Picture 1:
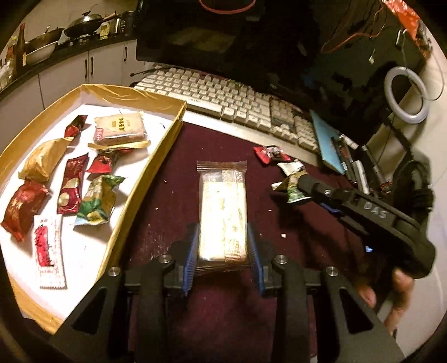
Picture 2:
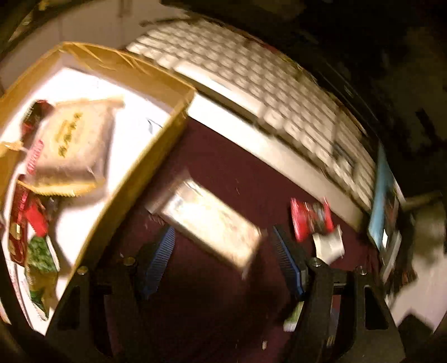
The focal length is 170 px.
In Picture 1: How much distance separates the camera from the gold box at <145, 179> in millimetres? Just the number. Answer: 144
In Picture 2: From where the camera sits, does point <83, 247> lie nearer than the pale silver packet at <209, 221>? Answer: Yes
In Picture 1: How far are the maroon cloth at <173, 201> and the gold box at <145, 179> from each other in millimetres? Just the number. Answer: 42
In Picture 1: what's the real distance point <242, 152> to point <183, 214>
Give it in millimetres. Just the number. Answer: 140
